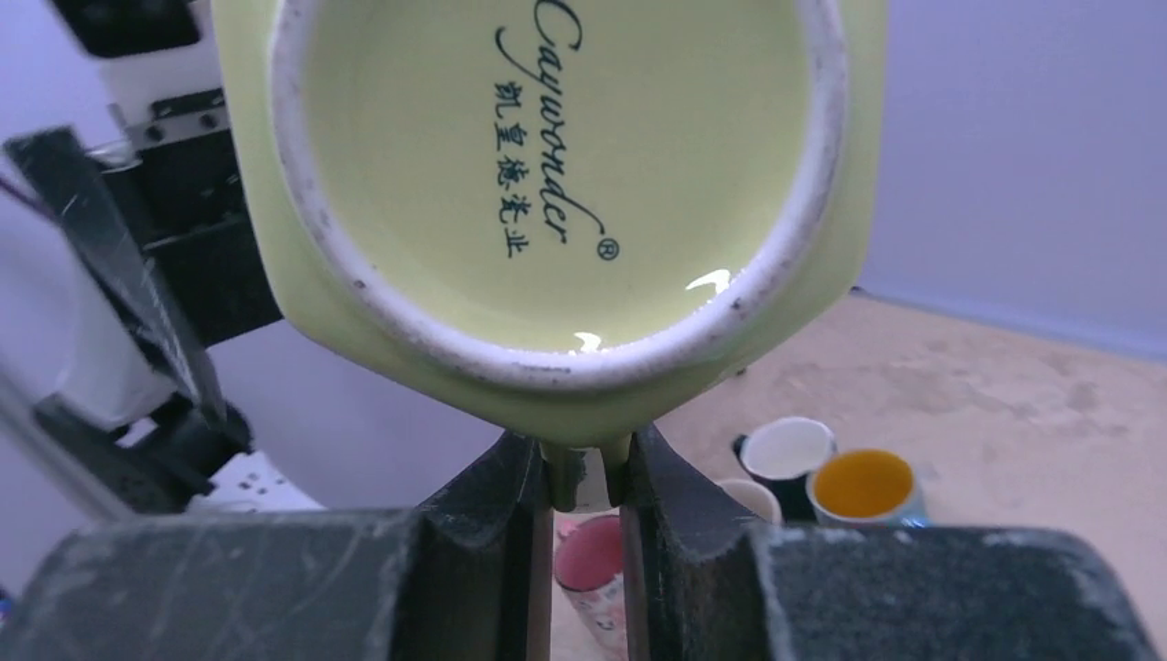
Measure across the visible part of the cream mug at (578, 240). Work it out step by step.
Physical size: about 7.9 cm
Edge pixels: (258, 240), (864, 240)
Size in pixels = 864 - 258 = 606 px
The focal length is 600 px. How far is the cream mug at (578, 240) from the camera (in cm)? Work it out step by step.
Depth = focal length * physical size / size in pixels = 600 * 7.9 / 606 = 7.8 cm
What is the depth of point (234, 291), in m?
0.262
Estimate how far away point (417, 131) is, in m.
0.071
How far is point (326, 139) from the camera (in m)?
0.068
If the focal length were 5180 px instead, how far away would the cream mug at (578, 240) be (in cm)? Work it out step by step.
Depth = focal length * physical size / size in pixels = 5180 * 7.9 / 606 = 67.5 cm
